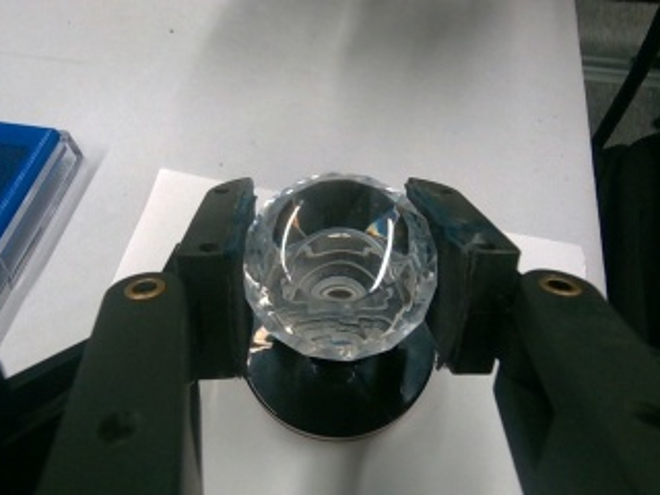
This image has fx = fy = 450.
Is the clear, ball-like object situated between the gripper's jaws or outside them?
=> Between the jaws
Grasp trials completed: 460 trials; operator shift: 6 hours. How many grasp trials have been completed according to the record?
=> The record states that 460 grasp trials have been completed.
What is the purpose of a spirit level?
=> A spirit level is used to check whether a surface is horizontal or vertical.
What's the depth of the small white sheet near [182, 201] in this frame (centimeters)? Just the number.
=> 15.7
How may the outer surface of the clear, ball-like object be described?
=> The surface is cut into many small facets.
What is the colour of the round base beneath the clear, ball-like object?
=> Black
What's the depth of the surface at [48, 40] in this frame (centimeters)? Just the number.
=> 19.9
